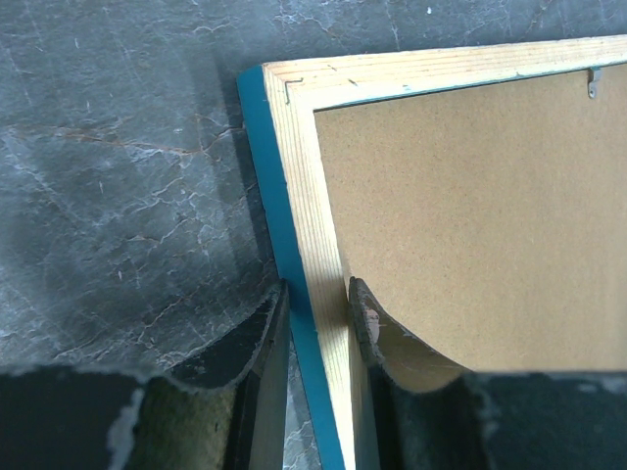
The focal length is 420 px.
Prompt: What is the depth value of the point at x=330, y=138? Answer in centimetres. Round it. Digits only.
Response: 15

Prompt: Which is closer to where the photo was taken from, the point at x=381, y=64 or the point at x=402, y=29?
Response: point at x=381, y=64

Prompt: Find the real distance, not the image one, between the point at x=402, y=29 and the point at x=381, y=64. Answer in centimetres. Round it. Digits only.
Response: 4

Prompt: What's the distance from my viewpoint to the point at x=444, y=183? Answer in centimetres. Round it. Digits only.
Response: 18

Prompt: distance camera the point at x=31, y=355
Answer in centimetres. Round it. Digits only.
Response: 11

